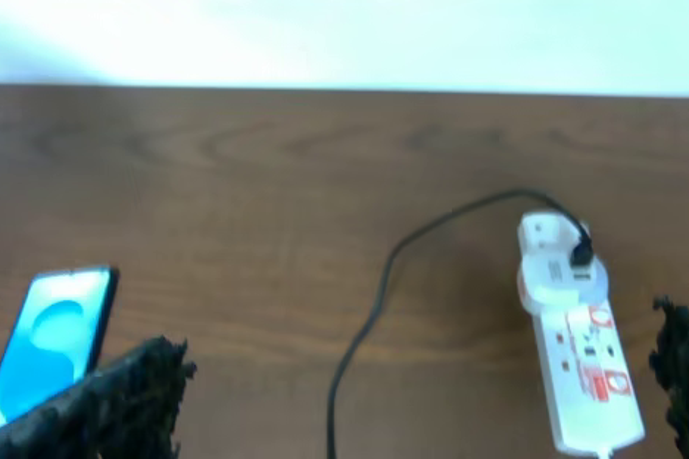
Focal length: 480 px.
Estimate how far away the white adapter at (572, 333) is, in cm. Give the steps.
Physical size ≈ 6.8 cm
Edges: (538, 342), (614, 324)
Size in pixels = √((614 - 538)² + (342 - 324)²) = 78 px
Depth = focal length · physical size / size in pixels = 480 · 6.8 / 78 = 41.8 cm
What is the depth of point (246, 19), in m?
0.55
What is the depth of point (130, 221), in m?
0.49
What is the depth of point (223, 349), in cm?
40.8
